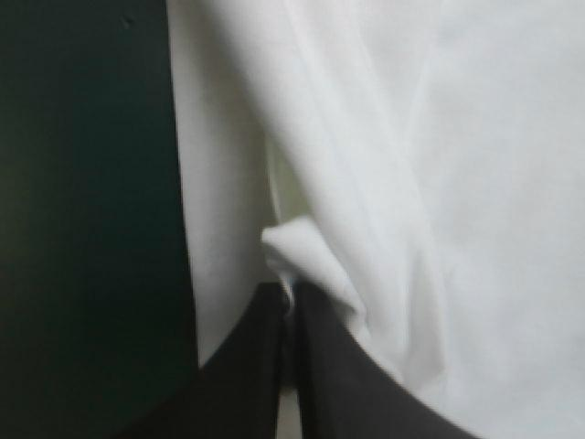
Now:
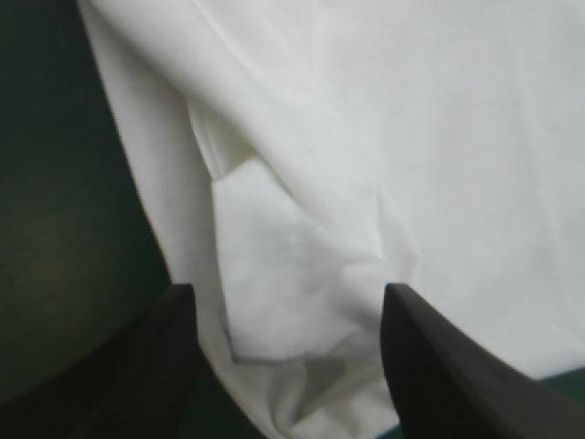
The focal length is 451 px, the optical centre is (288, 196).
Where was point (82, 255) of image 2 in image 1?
[87, 290]
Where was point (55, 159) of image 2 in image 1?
[73, 170]
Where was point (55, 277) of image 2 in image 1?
[47, 313]
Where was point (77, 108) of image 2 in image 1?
[113, 112]
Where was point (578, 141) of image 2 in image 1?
out of view
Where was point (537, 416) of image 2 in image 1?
on the gripper
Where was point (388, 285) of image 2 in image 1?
on the gripper
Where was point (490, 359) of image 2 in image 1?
on the gripper
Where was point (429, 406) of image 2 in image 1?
on the gripper
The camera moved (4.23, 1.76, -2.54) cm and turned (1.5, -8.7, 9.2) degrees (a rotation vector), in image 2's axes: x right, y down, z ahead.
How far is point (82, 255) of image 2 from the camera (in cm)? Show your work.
Match in image 1: (87, 290)
Lens distortion: small
With the camera's turn undone = (87, 290) rotated by (-1.5, 8.7, -9.2) degrees = (181, 322)
Parallax in x = 181 - 82 = 99 px
Pixels from centre = 181 - 288 = -107 px
Depth = (focal length * move right - pixels from centre * move ahead) / parallax = (451 * 4.23 - (-107) * (-2.54)) / 99 = (1907.73 - 271.78) / 99 = 1635.95 / 99 = 16.5 cm
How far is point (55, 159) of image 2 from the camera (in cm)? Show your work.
Match in image 1: (73, 170)
Lens distortion: small
With the camera's turn undone = (73, 170) rotated by (-1.5, 8.7, -9.2) degrees = (151, 210)
Parallax in x = 151 - 55 = 96 px
Pixels from centre = 151 - 288 = -137 px
Depth = (focal length * move right - pixels from centre * move ahead) / parallax = (451 * 4.23 - (-137) * (-2.54)) / 96 = (1907.73 - 347.98) / 96 = 1559.75 / 96 = 16.2 cm
